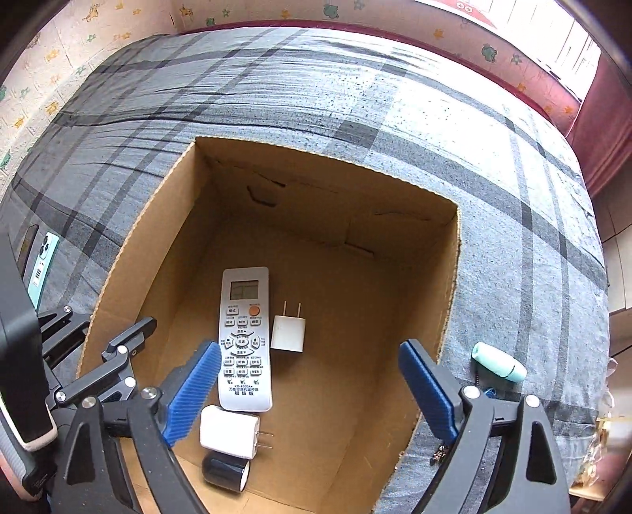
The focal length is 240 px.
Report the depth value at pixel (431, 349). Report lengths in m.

0.120 m

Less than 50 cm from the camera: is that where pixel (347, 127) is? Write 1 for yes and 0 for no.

1

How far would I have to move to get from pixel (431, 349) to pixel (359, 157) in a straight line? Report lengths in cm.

25.9 cm

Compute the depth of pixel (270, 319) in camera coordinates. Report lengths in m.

0.226 m

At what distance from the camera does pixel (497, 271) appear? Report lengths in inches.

9.5 in

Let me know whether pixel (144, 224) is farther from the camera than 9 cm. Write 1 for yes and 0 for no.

1

